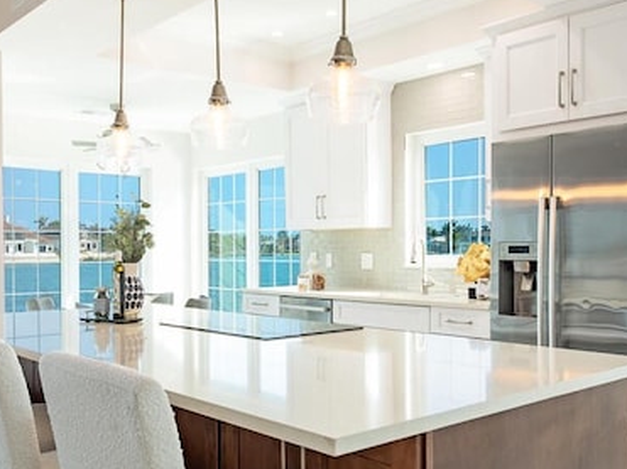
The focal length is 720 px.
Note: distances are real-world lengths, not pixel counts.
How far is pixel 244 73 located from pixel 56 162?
2.60m

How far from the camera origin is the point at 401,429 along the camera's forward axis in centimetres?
133

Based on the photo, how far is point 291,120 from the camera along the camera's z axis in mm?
5916

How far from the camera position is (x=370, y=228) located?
559cm

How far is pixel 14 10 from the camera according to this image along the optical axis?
3.82 meters

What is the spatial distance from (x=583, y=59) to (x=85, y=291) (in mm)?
5212

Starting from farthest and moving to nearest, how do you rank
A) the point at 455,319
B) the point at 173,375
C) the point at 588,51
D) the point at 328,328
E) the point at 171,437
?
the point at 455,319
the point at 588,51
the point at 328,328
the point at 173,375
the point at 171,437

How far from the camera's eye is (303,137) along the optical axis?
19.0 ft

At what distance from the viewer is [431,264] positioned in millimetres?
5300

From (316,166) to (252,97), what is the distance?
787 millimetres

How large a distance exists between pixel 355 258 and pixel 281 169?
1494mm

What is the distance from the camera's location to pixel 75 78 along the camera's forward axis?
5.17 meters

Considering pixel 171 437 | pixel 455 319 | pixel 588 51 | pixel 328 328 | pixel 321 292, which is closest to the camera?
pixel 171 437

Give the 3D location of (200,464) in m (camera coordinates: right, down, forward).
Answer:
(-0.35, 0.72, 2.18)

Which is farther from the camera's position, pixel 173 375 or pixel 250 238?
pixel 250 238

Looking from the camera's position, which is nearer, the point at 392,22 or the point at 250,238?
the point at 392,22

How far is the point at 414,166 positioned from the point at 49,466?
3.98 meters

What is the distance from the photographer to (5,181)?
6707 millimetres

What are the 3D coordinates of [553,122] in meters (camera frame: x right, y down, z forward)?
(1.19, -0.56, 3.71)

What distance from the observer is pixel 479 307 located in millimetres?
4131

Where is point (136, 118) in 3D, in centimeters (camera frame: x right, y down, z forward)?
(-173, -112, 691)

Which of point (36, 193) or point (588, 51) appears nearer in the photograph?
point (588, 51)

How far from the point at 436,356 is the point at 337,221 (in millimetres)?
3462
